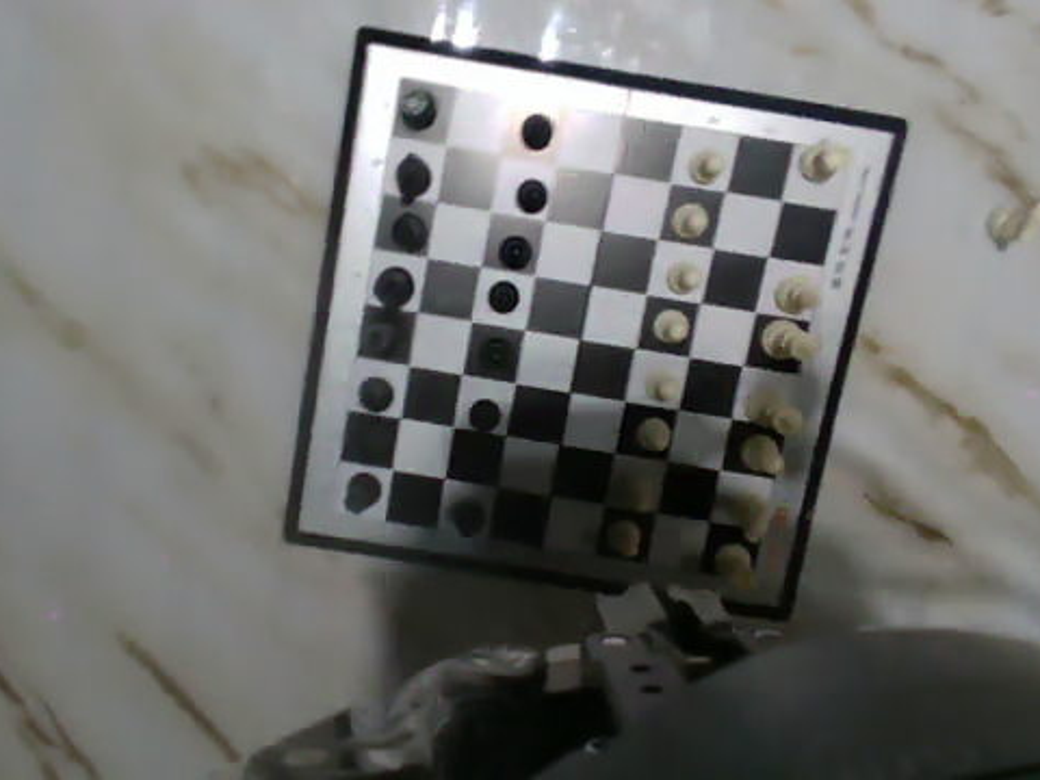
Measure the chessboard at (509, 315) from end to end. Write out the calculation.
Real size ≈ 22.0 cm
Edge pixels: (321, 284), (843, 371)
Size in the image = √((843 − 321)² + (371 − 284)²) = 529 px
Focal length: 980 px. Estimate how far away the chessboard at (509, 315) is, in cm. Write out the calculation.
Distance = focal length × real size / size in the image = 980 × 22.0 / 529 = 40.8 cm
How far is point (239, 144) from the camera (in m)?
0.40
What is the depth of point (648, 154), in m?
0.39
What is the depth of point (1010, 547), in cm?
43.2
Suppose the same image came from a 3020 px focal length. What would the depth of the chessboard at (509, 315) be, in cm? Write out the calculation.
Distance = focal length × real size / size in the image = 3020 × 22.0 / 529 = 125.6 cm
